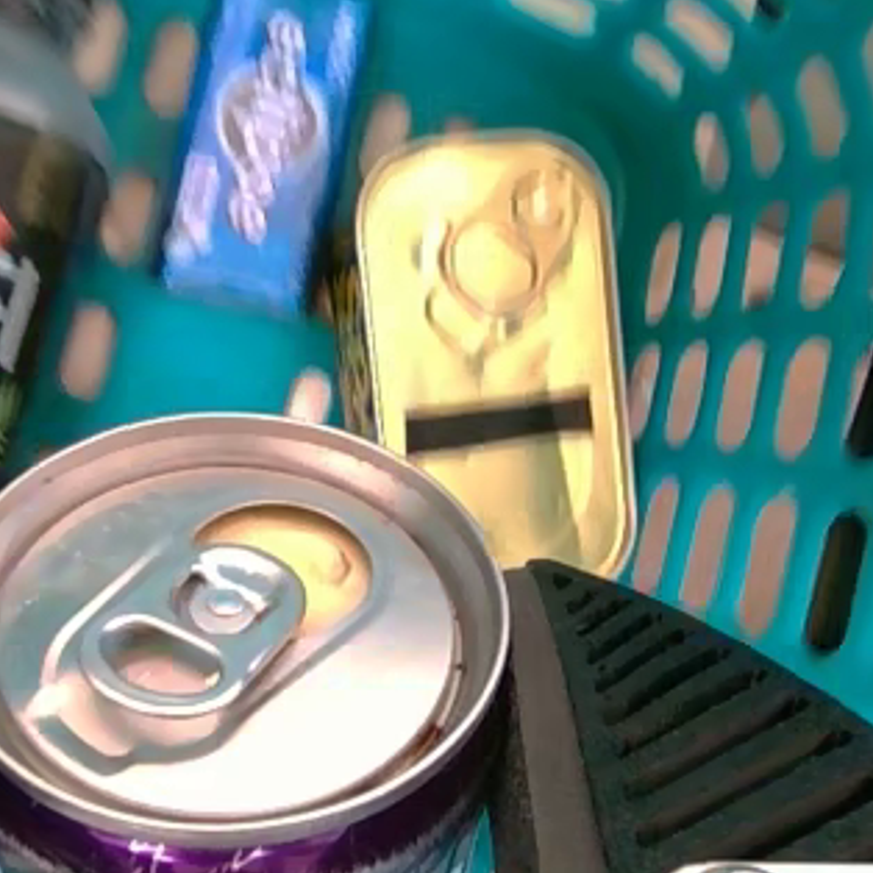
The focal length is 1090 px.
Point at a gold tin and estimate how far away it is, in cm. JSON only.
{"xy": [476, 315], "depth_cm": 23.1}
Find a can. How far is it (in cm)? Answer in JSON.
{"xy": [223, 629], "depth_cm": 10.8}
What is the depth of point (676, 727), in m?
0.10
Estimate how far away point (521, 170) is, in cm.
23.0
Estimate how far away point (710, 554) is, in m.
0.22
